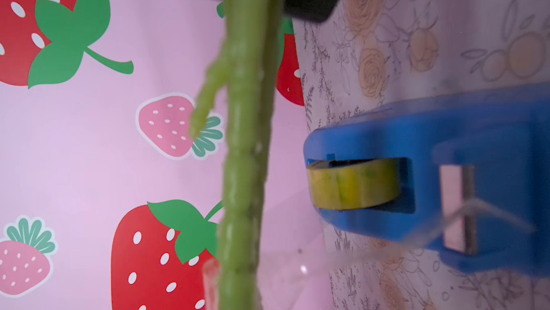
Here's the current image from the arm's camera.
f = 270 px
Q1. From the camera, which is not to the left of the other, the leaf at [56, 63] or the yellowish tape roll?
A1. The yellowish tape roll

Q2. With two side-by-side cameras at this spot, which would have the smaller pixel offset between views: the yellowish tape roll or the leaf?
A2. The leaf

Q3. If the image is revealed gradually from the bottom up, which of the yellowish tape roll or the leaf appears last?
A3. The leaf

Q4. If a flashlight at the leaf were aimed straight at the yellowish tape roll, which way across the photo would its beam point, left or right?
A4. Right

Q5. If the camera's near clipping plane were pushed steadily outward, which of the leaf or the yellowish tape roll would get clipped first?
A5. The yellowish tape roll

